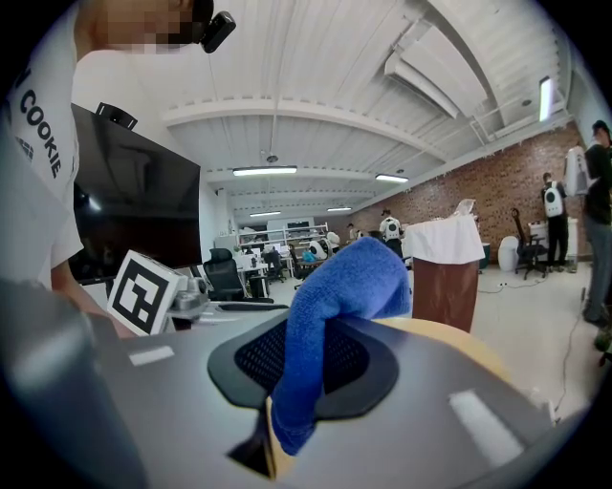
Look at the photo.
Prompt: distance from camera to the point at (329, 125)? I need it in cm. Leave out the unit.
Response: 190.0

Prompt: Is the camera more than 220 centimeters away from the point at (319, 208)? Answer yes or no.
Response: yes

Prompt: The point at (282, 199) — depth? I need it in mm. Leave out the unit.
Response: 4115

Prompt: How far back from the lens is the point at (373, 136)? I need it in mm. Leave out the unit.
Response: 2142

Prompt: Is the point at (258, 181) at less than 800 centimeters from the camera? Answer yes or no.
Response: yes

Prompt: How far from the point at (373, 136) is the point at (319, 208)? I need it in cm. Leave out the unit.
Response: 278.6

